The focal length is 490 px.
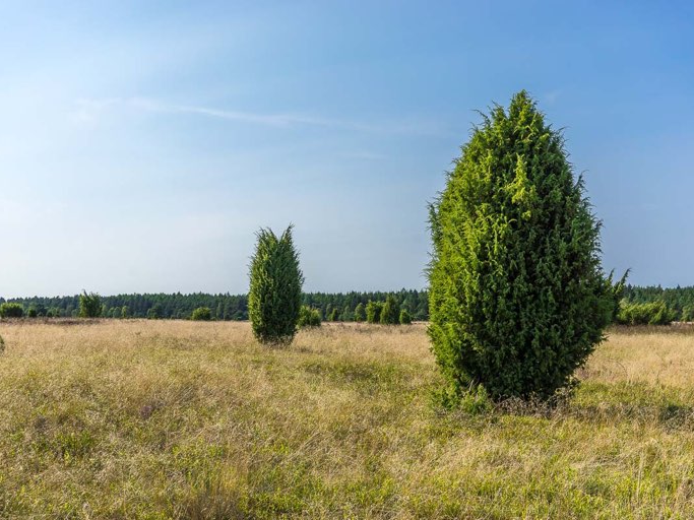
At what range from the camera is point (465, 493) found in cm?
443

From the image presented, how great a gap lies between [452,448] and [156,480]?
123 inches

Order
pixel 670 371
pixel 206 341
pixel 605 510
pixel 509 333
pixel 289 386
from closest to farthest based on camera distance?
pixel 605 510 → pixel 509 333 → pixel 289 386 → pixel 670 371 → pixel 206 341

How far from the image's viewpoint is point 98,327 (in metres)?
24.8

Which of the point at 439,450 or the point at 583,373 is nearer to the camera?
the point at 439,450

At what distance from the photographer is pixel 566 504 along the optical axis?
420 centimetres

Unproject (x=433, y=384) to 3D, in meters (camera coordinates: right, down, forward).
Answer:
(1.87, 2.69, 10.59)

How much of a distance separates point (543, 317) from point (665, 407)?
2851 millimetres

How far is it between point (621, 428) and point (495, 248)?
3.01m

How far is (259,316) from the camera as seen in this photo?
18765 millimetres

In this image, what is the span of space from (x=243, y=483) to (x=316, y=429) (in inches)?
73.8

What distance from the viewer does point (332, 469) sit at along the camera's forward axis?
16.6 ft

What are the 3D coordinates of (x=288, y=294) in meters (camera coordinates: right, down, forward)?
(-2.29, 1.33, 19.19)

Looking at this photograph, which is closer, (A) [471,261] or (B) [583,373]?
(A) [471,261]

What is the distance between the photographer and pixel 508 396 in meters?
7.82

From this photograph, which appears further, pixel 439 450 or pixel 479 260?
pixel 479 260

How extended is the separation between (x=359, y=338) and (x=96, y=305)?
119 feet

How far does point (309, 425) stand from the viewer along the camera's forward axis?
644 centimetres

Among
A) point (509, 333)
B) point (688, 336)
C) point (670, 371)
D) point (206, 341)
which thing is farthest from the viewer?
point (688, 336)

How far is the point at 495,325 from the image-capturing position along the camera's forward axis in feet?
25.2

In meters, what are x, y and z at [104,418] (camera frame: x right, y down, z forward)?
(-3.13, 2.05, 6.37)

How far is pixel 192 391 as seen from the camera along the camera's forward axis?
26.3ft

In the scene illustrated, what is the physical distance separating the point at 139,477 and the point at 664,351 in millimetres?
17289
